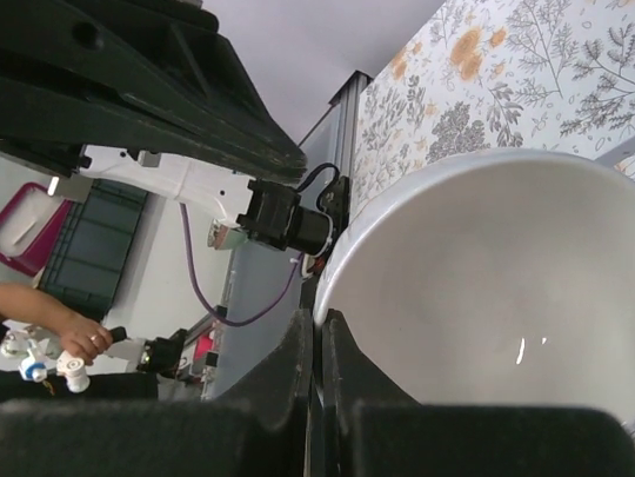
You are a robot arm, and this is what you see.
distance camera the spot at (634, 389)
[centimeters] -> 15.6 centimeters
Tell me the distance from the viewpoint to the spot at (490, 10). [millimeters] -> 516 millimeters
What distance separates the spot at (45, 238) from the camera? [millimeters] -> 2310 millimeters
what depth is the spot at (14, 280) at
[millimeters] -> 2244 millimeters
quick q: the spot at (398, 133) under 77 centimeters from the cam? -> Yes
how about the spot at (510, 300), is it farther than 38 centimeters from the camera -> No
